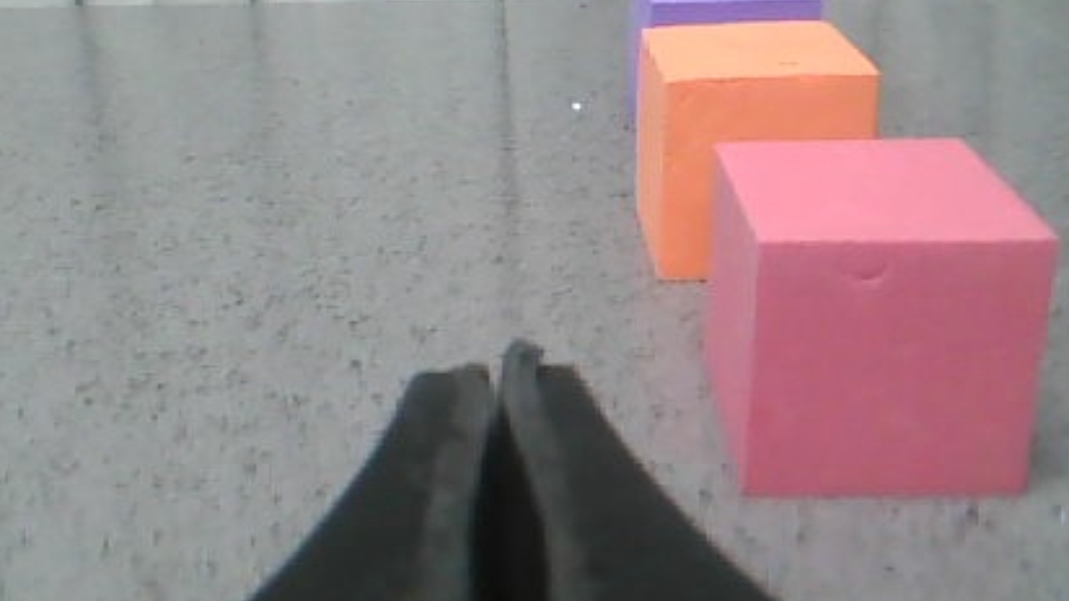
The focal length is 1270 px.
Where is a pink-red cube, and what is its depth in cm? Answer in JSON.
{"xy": [883, 268], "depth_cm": 25.4}
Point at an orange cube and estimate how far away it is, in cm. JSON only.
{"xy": [751, 79], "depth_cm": 35.3}
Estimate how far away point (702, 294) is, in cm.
36.6
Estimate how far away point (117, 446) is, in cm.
29.8
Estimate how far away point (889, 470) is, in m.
0.269
